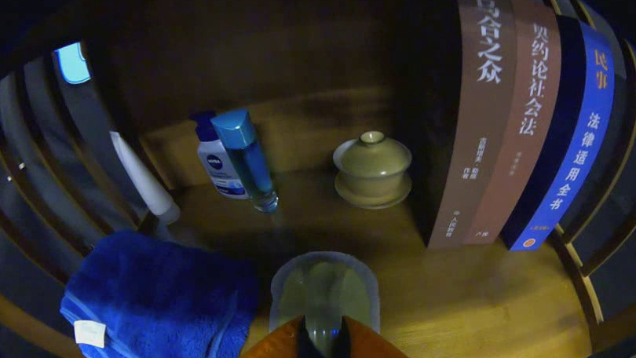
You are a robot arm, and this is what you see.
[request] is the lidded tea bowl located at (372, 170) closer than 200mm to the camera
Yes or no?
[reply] No
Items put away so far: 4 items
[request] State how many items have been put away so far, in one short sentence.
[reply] So far, 4 items have been put away.
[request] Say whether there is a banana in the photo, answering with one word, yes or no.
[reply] No
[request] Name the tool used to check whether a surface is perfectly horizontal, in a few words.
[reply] a spirit level
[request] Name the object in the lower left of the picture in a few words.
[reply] a folded blue towel
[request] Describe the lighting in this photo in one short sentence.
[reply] The scene is dimly lit, with dark areas toward the back and edges.
